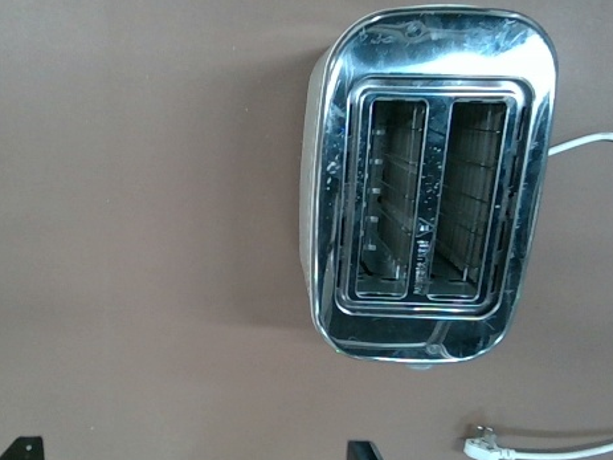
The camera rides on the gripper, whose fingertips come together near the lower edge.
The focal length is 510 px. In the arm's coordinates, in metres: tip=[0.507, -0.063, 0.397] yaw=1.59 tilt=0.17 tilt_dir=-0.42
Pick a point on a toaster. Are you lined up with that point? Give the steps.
Toaster: at (428, 183)
Spot straight below the gripper: (247, 219)
Gap right in the image: about 0.129 m
Gap up in the image: about 0.060 m
Image right, in the arm's axes = (cos(yaw), sin(yaw)) = (cos(1.59), sin(1.59)) = (-0.019, 1.000)
Image up, in the arm's axes = (-sin(yaw), cos(yaw)) = (-1.000, -0.019)
Move = gap right * image right + gap up * image up = 0.129 * (-0.019, 1.000) + 0.060 * (-1.000, -0.019) = (-0.062, 0.128) m
Target = tip + move = (0.507, -0.063) + (-0.062, 0.128) = (0.445, 0.065) m
Length of the move = sqrt((-0.062)^2 + 0.128^2) = 0.142 m
Lined up (within 0.02 m)? 0.142 >= 0.02, so no
